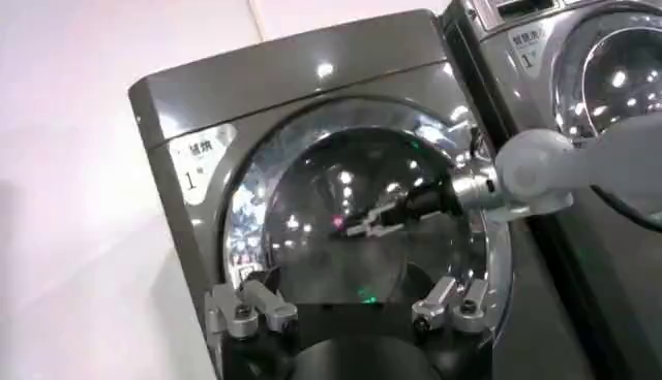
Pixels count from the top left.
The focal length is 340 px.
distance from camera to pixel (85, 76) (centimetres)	138
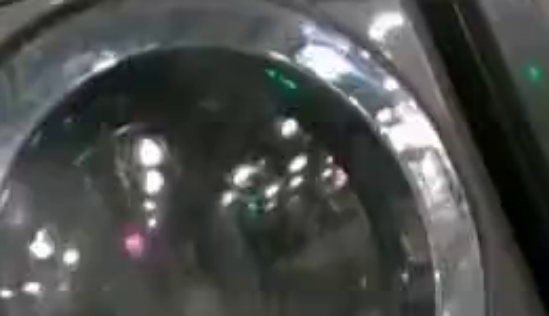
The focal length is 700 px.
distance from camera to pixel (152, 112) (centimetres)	65
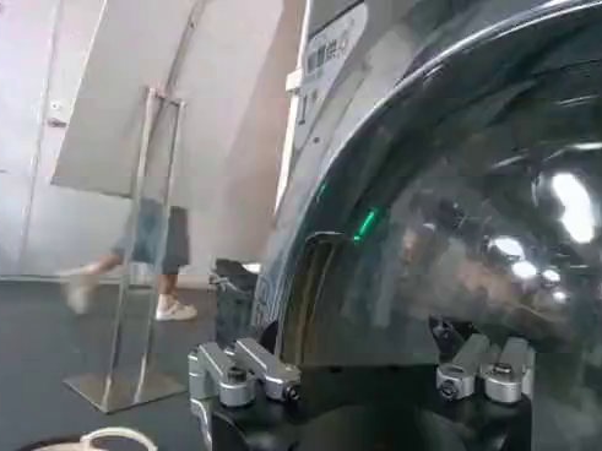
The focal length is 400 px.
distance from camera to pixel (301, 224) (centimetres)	33
